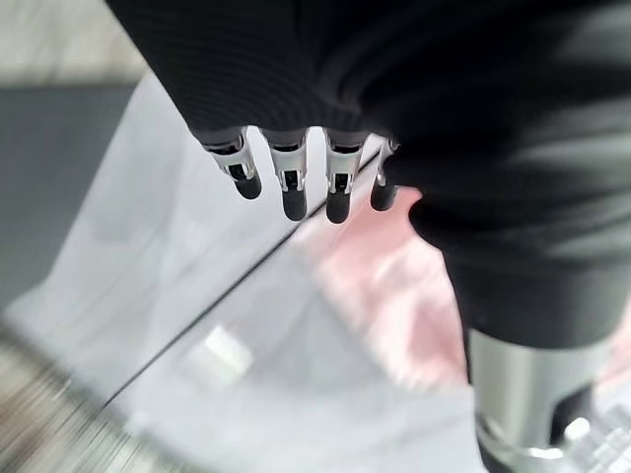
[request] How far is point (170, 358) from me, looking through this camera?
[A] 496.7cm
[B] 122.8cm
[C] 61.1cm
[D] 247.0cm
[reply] [C]
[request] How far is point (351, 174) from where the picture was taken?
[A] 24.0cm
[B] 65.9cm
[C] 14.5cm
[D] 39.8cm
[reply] [C]
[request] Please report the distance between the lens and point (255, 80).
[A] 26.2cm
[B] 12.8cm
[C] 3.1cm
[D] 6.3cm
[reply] [D]
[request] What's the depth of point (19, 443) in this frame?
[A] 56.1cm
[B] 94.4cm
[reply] [A]
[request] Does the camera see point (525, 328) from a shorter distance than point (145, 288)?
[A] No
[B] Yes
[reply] [B]
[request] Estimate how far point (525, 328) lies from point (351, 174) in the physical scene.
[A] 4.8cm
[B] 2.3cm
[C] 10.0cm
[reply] [C]
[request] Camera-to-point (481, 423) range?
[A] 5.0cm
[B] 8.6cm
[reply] [B]
